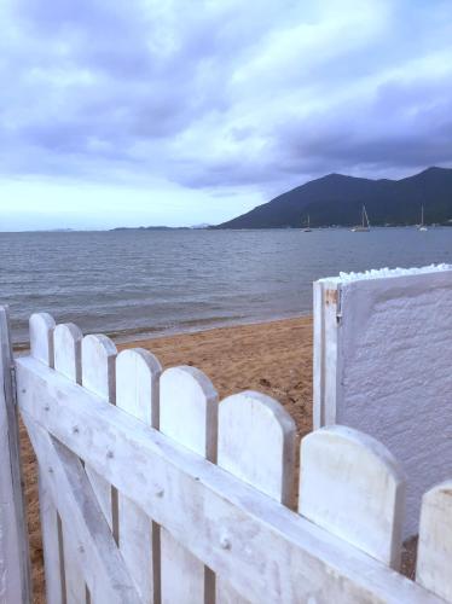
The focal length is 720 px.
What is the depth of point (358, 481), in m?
1.456
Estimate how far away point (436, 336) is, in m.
2.352
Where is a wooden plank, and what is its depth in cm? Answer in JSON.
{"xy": [106, 390], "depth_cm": 173.2}
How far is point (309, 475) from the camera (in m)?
1.489
